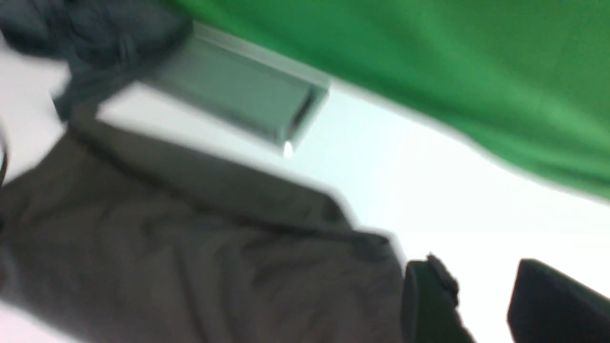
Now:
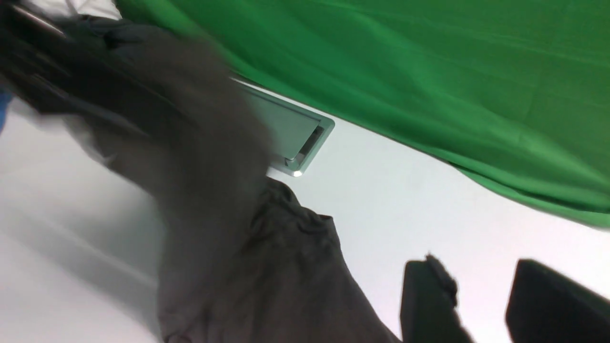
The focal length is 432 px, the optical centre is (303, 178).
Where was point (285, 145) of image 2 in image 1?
[272, 115]
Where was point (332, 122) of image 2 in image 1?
[324, 89]
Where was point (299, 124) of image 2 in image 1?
[288, 92]
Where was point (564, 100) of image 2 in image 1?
[596, 59]
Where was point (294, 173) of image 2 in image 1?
[284, 147]
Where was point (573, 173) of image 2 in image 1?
[599, 143]
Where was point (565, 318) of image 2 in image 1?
on the gripper
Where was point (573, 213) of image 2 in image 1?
[596, 187]
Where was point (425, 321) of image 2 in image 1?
on the gripper
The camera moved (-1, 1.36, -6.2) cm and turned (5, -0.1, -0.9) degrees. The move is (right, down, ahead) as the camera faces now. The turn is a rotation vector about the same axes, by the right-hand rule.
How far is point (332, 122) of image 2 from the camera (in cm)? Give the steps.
In image 1: (324, 89)
Lens distortion: small
Without the rotation = (324, 89) rotated by (-5, 0.1, 0.9) degrees = (326, 128)
Disparity in x = 326 − 332 = -6 px, too small to triangulate
Depth ≈ 62.5 cm
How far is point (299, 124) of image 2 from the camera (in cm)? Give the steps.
In image 1: (288, 92)
Lens distortion: small
Without the rotation = (288, 92) rotated by (-5, 0.1, 0.9) degrees = (290, 130)
Disparity in x = 290 − 299 = -9 px, too small to triangulate
Depth ≈ 62.1 cm
